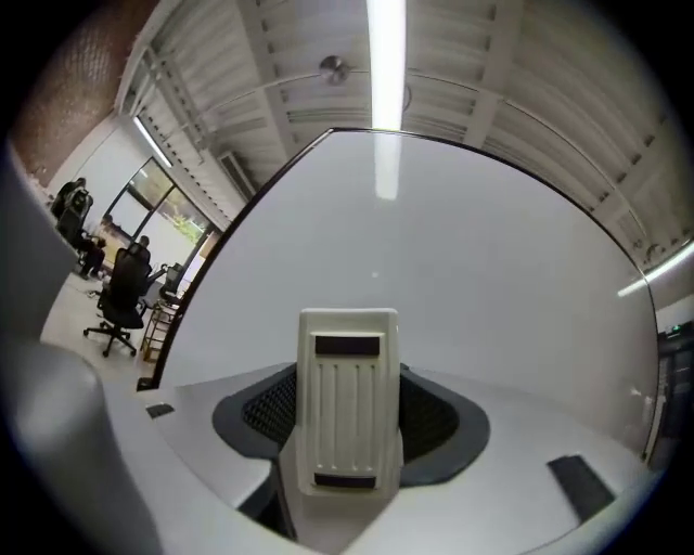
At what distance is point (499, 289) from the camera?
115 millimetres

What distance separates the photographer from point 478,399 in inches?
3.28

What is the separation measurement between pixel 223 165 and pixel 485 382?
2742 millimetres

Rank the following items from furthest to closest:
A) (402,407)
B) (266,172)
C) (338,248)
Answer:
(266,172) → (338,248) → (402,407)

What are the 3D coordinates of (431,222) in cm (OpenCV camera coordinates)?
(8.5, -5.6, 15.4)

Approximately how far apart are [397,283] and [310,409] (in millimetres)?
106

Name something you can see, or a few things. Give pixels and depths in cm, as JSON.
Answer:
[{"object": "whiteboard", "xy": [457, 271], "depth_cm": 12.8}, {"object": "eraser", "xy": [348, 405], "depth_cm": 7.1}]

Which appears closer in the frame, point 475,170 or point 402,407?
point 402,407

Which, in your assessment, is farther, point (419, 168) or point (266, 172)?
point (266, 172)

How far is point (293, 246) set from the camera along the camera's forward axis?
0.16 m

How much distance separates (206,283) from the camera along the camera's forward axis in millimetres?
155

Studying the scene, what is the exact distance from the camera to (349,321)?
8.7 centimetres

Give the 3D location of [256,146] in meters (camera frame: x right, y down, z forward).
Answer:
(-1.100, -1.562, 1.501)

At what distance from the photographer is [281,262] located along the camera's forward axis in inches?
6.02

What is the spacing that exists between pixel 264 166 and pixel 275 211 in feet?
7.62

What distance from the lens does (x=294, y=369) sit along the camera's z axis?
80mm

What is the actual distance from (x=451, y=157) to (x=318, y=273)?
0.29 m

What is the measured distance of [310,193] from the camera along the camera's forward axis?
19.5 centimetres
